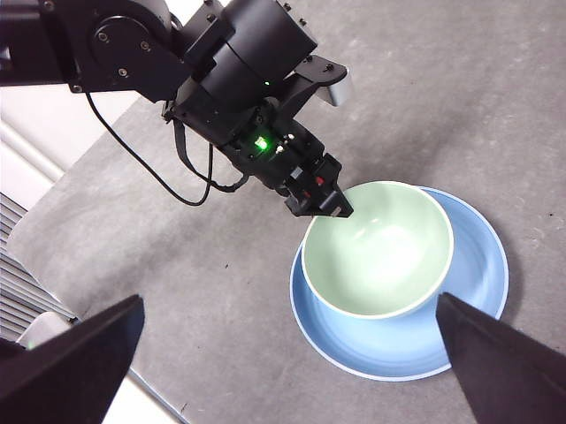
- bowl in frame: YES.
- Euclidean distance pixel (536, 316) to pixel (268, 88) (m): 0.28
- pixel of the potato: Not in this picture.
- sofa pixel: No sofa visible.
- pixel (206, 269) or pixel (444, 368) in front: pixel (444, 368)
